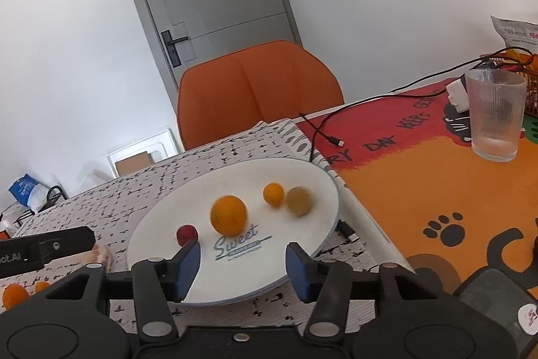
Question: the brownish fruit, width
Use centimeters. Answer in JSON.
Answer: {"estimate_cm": 2.6}

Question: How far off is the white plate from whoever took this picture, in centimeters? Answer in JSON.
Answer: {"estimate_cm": 30.9}

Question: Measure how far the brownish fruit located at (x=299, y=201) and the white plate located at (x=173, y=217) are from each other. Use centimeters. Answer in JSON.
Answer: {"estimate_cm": 14.1}

